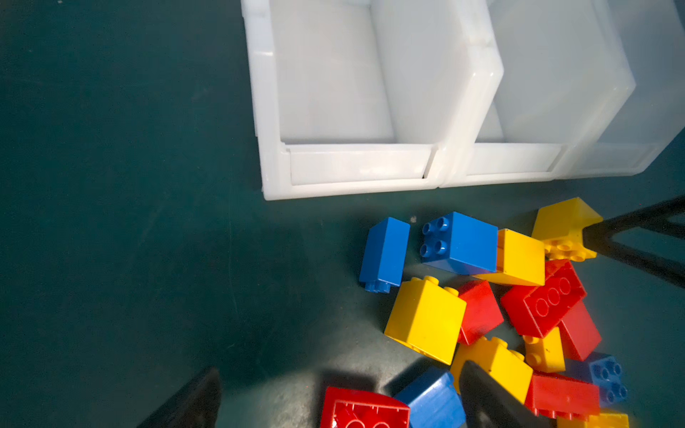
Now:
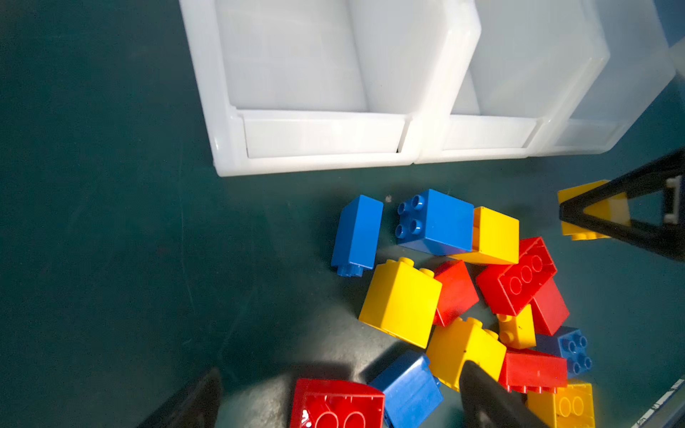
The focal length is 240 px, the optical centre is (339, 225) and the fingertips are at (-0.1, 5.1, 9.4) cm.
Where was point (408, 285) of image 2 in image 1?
[433, 302]
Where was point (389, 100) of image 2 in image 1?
[415, 131]
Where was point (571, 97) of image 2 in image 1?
[596, 124]
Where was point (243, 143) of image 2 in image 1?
[289, 173]
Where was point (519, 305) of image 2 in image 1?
[546, 327]
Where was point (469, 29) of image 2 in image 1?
[492, 70]
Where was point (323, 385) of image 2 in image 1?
[351, 395]
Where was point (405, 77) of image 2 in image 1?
[431, 111]
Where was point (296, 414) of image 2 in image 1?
[325, 420]
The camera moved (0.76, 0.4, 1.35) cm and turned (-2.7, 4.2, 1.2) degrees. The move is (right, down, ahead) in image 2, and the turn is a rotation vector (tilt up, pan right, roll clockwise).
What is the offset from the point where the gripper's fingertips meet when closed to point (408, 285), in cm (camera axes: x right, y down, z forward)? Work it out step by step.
Match in image 1: (433, 302)
Lens distortion: small
Corrected for the turn = (433, 302) rotated by (2.7, -4.2, -1.2) degrees = (414, 286)
Disparity in x = 414 - 408 = 6 px, too small to triangulate
Depth by eye ≈ 14.2 cm
Right of the camera ≈ 4.1 cm
Down from the camera ≈ 3.3 cm
Offset = (right, down, depth) - fingertips = (4.1, 3.3, 14.2) - (-0.1, 5.1, 9.4) = (4.2, -1.8, 4.8) cm
If I closed now, would that point be between the fingertips? no
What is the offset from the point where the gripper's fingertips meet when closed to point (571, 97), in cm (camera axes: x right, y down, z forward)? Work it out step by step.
Match in image 1: (596, 124)
Lens distortion: small, but non-square pixels can throw off triangulation
Depth by eye ≈ 16.8 cm
Right of the camera ≈ 16.3 cm
Down from the camera ≈ -8.4 cm
Offset = (right, down, depth) - fingertips = (16.3, -8.4, 16.8) - (-0.1, 5.1, 9.4) = (16.4, -13.5, 7.4) cm
If I closed now, would that point be between the fingertips? no
